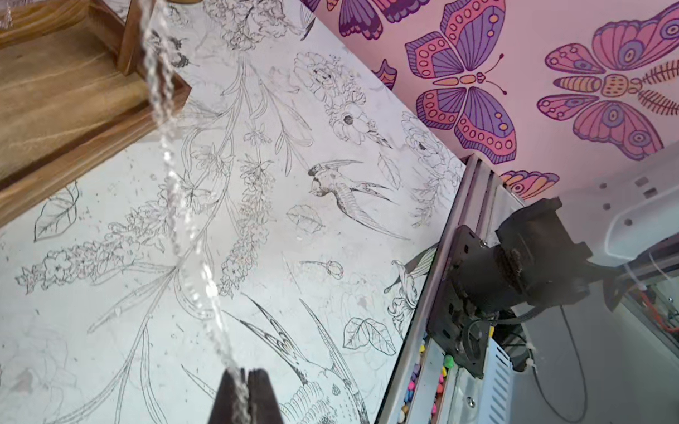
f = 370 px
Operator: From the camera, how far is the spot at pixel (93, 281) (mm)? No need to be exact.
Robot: About 256mm.
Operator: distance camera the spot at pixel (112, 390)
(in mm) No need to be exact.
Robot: About 238mm.
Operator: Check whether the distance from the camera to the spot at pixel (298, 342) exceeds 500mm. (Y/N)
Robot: N.
